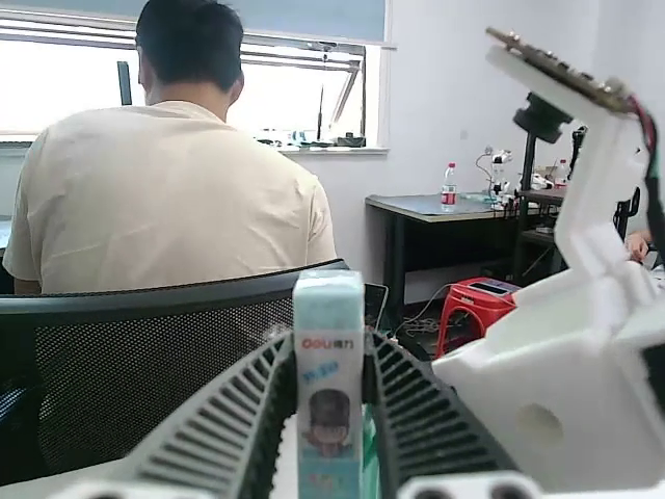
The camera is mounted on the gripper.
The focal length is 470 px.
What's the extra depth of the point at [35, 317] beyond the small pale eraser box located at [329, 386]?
Just about 11.1 inches.

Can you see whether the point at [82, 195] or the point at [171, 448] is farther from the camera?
It's the point at [82, 195].

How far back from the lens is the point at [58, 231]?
Looks like 22.7 inches.

